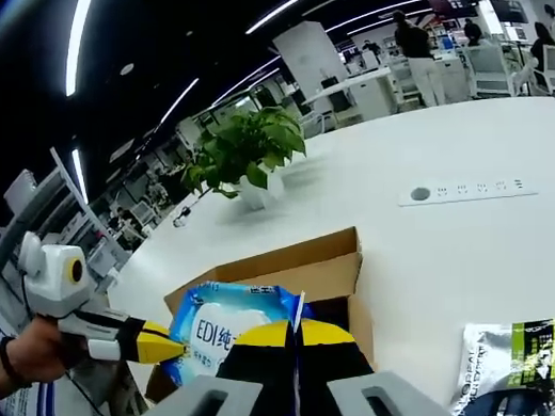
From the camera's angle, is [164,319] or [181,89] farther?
[181,89]

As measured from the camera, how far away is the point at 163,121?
206.71 inches

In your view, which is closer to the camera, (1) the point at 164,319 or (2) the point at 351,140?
(1) the point at 164,319

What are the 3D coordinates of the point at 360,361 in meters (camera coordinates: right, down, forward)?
(0.029, 0.054, 0.062)

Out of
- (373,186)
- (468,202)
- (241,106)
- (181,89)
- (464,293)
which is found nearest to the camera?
(464,293)

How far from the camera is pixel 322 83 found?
4.536 meters

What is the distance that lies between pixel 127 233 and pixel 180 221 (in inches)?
187.25

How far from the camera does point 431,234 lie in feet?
0.937

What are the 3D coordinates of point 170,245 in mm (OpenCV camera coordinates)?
(-503, 169, 954)

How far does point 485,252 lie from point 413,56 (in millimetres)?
2538

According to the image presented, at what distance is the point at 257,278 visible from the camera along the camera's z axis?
396mm

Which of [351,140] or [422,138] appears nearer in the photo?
[422,138]

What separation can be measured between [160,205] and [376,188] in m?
5.757

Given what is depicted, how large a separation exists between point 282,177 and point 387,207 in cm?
48.6

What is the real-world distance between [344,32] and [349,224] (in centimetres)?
607.8

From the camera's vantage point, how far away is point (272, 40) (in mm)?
4502

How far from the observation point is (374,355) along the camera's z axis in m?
0.198

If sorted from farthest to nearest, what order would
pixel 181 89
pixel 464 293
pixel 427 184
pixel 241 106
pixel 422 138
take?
pixel 241 106
pixel 181 89
pixel 422 138
pixel 427 184
pixel 464 293

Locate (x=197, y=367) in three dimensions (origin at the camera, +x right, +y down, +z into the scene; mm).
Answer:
(-76, 143, 157)

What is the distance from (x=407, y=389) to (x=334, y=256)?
12.31 inches

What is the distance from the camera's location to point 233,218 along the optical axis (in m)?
0.770

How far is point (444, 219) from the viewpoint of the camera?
28.9cm

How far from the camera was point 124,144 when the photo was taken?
4.765 metres
